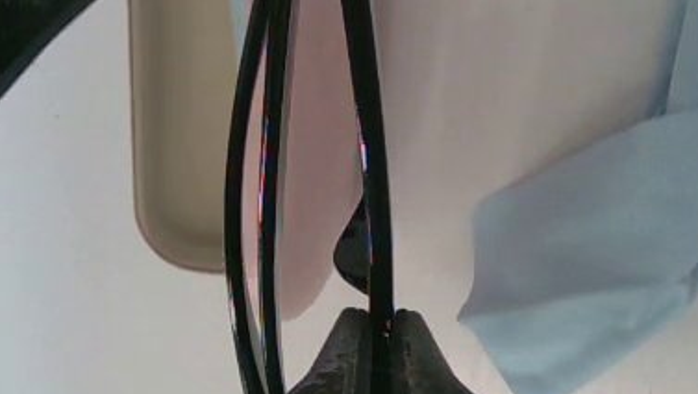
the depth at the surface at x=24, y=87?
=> 38.6 cm
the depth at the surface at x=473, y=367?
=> 24.8 cm
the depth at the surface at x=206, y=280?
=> 32.5 cm
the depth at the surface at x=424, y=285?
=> 25.6 cm
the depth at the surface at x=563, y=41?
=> 21.5 cm
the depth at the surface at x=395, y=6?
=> 24.9 cm
